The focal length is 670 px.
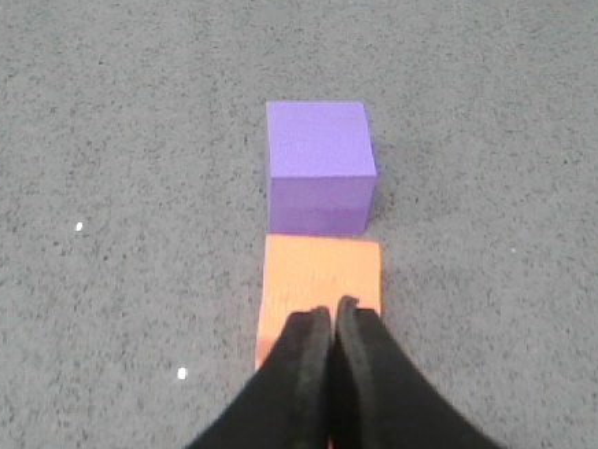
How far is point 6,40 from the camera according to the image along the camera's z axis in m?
0.509

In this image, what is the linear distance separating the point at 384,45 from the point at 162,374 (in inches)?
12.30

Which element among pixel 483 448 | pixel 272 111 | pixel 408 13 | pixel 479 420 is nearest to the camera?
pixel 483 448

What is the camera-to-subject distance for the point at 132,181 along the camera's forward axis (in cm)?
43.8

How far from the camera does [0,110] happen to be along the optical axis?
46.8 centimetres

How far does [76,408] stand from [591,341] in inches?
11.31

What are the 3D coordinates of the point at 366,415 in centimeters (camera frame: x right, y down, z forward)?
(0.8, 2.3, 8.4)

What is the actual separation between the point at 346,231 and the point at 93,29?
264 mm

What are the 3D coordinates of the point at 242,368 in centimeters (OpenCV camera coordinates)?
(-3.1, 7.8, 37.0)

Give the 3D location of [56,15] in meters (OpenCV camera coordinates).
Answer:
(-0.187, -0.162, 0.529)

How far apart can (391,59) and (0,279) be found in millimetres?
318

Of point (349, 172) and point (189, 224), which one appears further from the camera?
point (189, 224)

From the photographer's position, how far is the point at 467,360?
37.9 centimetres

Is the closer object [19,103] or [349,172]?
[349,172]

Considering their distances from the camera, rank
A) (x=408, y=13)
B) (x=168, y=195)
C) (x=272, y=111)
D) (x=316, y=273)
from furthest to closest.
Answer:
(x=408, y=13)
(x=168, y=195)
(x=272, y=111)
(x=316, y=273)

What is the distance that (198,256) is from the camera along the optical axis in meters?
0.409

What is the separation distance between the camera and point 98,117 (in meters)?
0.470

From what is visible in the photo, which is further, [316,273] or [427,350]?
[427,350]

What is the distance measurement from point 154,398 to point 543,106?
349 mm

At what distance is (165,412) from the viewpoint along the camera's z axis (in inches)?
13.94

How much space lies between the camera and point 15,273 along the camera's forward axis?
0.396 meters

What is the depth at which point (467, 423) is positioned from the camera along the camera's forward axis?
0.081m

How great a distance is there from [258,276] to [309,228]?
0.043m
